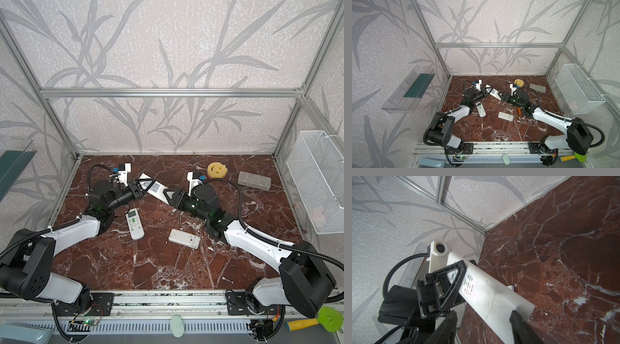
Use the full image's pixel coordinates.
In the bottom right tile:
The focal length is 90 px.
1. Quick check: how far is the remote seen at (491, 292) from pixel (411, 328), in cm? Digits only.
22.6
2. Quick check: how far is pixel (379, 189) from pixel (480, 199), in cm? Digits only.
55.8
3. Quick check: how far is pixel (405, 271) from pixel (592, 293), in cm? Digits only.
76.6
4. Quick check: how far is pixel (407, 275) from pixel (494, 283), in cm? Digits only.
62.6
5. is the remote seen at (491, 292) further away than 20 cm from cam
no
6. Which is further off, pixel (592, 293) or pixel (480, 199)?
pixel (480, 199)
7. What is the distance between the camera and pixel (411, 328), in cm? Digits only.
21.3
